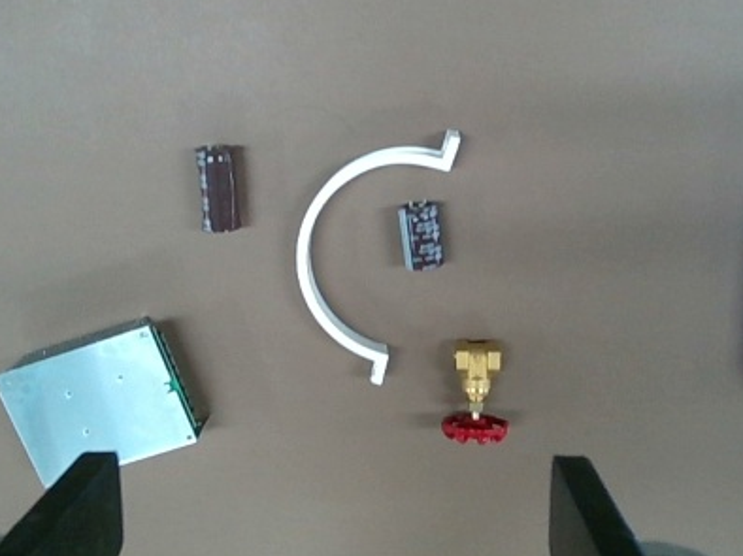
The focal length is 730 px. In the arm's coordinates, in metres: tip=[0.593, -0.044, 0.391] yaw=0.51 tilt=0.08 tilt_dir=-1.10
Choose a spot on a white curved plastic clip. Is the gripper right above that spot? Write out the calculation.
White curved plastic clip: at (440, 159)
Spot straight below the gripper: (369, 213)
Gap right in the picture ≈ 0.053 m
Gap up in the picture ≈ 0.043 m
Picture right, in the arm's axes = (cos(yaw), sin(yaw)) = (cos(0.51), sin(0.51)) = (0.873, 0.488)
Picture up, in the arm's axes = (-sin(yaw), cos(yaw)) = (-0.488, 0.873)
Move = gap right × picture right + gap up × picture up = 0.053 × (0.873, 0.488) + 0.043 × (-0.488, 0.873) = (0.025, 0.063) m
Goal = tip + move = (0.593, -0.044) + (0.025, 0.063) = (0.618, 0.019) m
Distance to move = √(0.025² + 0.063²) = 0.068 m
Lined up (within 0.02 m)? 0.068 ≥ 0.02, so no
